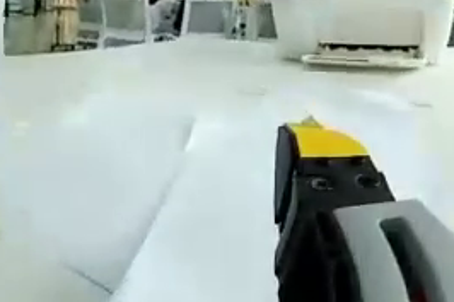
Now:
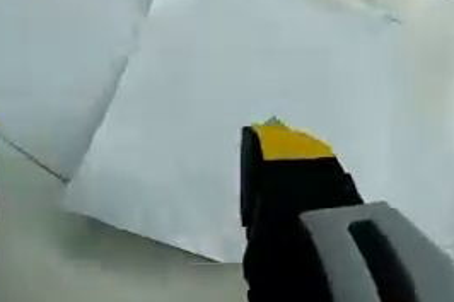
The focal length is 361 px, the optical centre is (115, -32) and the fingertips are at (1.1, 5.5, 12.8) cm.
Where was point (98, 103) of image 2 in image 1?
[142, 229]
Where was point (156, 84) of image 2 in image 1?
[196, 207]
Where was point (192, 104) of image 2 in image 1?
[229, 224]
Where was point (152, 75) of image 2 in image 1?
[193, 202]
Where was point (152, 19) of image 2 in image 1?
[192, 152]
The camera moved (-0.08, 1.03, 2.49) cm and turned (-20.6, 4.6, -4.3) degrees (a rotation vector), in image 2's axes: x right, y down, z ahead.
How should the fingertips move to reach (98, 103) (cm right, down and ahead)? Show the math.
Same point in image 1: (142, 229)
Lens distortion: too large to triangulate
Estimated depth ≈ 17.3 cm
Right of the camera ≈ -0.9 cm
Down from the camera ≈ 6.8 cm
From the fingertips = (right, down, depth) - fingertips = (-0.9, 6.8, 17.3) - (1.1, 5.5, 12.8) = (-2.0, 1.3, 4.5) cm
Between the fingers? no
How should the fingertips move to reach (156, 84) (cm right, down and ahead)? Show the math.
Same point in image 1: (196, 207)
Lens distortion: too large to triangulate
Estimated depth ≈ 19.4 cm
Right of the camera ≈ 2.3 cm
Down from the camera ≈ 6.5 cm
From the fingertips = (right, down, depth) - fingertips = (2.3, 6.5, 19.4) - (1.1, 5.5, 12.8) = (1.2, 1.0, 6.6) cm
Between the fingers? no
